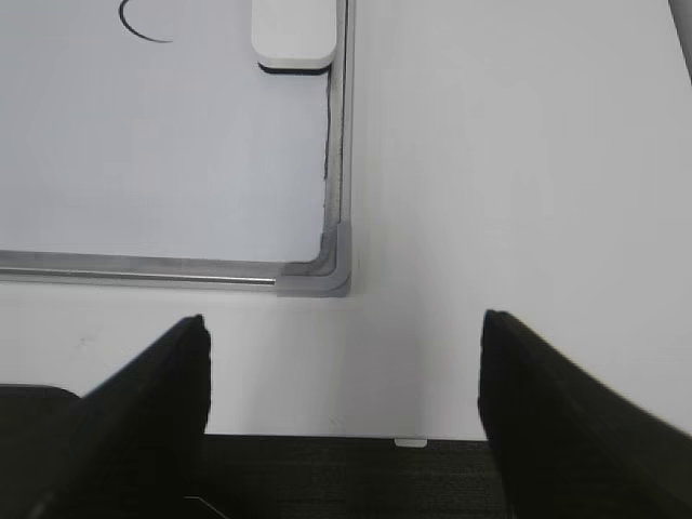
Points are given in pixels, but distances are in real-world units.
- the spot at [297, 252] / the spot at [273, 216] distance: 3 centimetres
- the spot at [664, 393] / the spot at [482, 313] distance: 12 centimetres
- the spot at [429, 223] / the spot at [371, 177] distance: 5 centimetres
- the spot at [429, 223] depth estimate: 36 centimetres
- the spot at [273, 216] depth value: 35 centimetres
